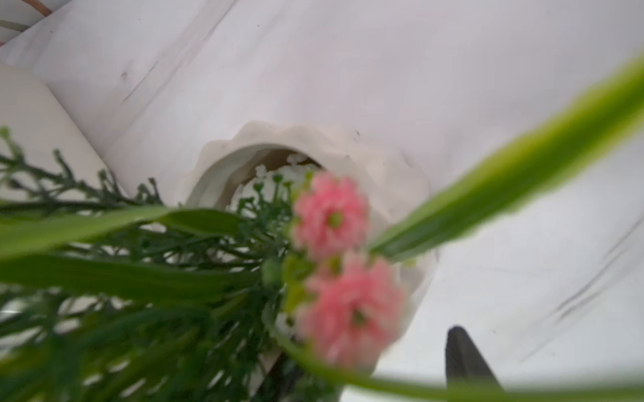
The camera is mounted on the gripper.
How far from the camera would you say pixel (x=581, y=359) is?
~133 mm
Let me know the depth of pixel (x=484, y=24).
~143 mm
Determine whether pixel (x=629, y=139) is located at a distance greater than 50 mm from the camera. Write 1 for yes and 0 for no.
1
Work out whether pixel (x=207, y=59) or pixel (x=373, y=34) is the more distant one.
pixel (x=207, y=59)
What distance separates pixel (x=572, y=213) from the camera?
~131 mm
What's the distance from my viewpoint to pixel (x=441, y=99)?
~154 mm
